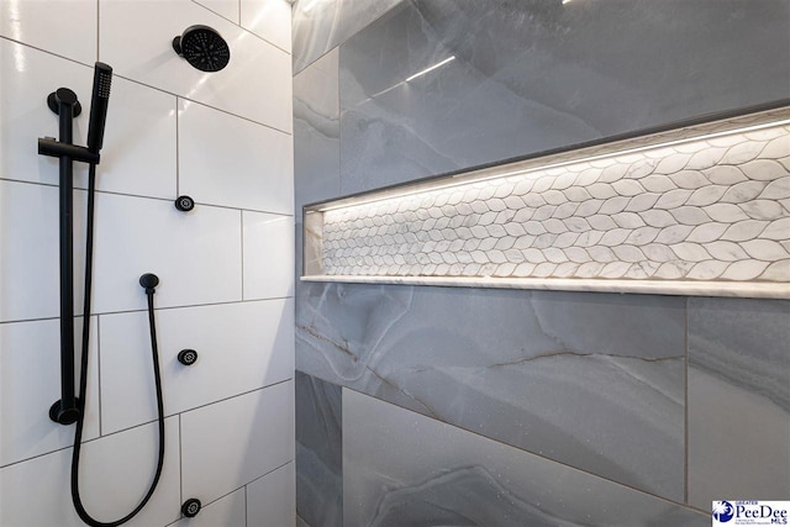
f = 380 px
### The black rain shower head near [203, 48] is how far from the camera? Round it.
95 centimeters.

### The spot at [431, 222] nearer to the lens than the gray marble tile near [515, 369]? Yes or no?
No.

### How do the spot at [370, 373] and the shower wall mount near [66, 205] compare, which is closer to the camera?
The shower wall mount near [66, 205].

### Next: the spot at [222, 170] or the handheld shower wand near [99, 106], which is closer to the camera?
The handheld shower wand near [99, 106].

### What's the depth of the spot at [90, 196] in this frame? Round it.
85 centimeters.

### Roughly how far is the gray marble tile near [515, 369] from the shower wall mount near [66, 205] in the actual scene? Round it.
102 centimeters.

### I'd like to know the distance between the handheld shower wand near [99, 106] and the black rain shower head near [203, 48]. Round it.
30 centimeters.

